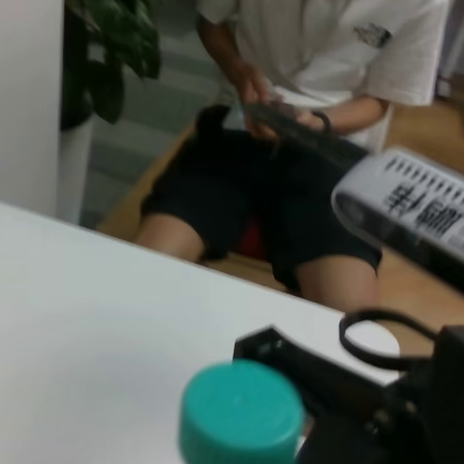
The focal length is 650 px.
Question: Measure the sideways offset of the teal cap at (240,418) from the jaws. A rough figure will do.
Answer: right 1cm

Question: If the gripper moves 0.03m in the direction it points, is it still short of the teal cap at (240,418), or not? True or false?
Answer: false

